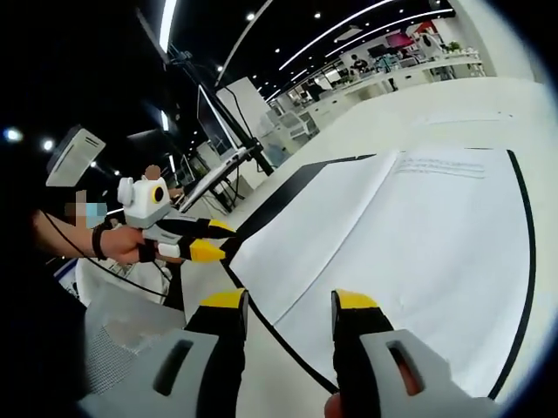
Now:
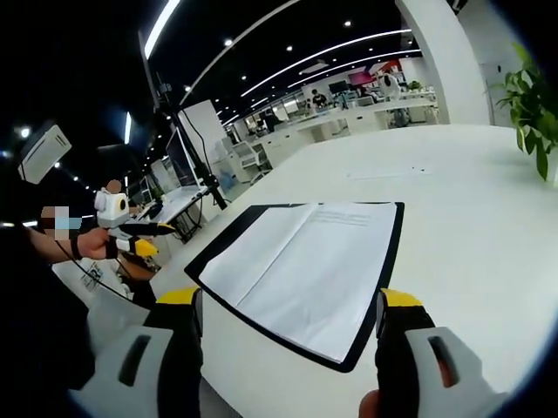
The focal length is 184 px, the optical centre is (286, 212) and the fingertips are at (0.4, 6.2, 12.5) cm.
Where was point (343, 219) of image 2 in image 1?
[446, 169]
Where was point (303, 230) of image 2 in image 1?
[389, 185]
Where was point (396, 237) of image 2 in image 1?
[525, 194]
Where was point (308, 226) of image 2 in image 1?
[394, 179]
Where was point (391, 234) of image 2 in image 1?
[521, 191]
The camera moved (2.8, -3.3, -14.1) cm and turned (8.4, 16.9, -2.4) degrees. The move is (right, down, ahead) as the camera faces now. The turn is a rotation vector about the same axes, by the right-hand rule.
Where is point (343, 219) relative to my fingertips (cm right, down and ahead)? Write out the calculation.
Match in image 1: (446, 169)
Lens distortion: too large to triangulate
Estimated depth ≈ 34.8 cm
Right of the camera ≈ 11.3 cm
Down from the camera ≈ 1.4 cm
Offset = (right, down, depth) - fingertips = (11.3, 1.4, 34.8) - (0.4, 6.2, 12.5) = (10.9, -4.8, 22.3) cm
Between the fingers? no
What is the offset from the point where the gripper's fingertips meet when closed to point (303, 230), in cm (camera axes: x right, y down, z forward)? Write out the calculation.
Match in image 1: (389, 185)
Lens distortion: too large to triangulate
Estimated depth ≈ 37.5 cm
Right of the camera ≈ 3.6 cm
Down from the camera ≈ 3.6 cm
Offset = (right, down, depth) - fingertips = (3.6, 3.6, 37.5) - (0.4, 6.2, 12.5) = (3.2, -2.6, 25.0) cm
Between the fingers? no
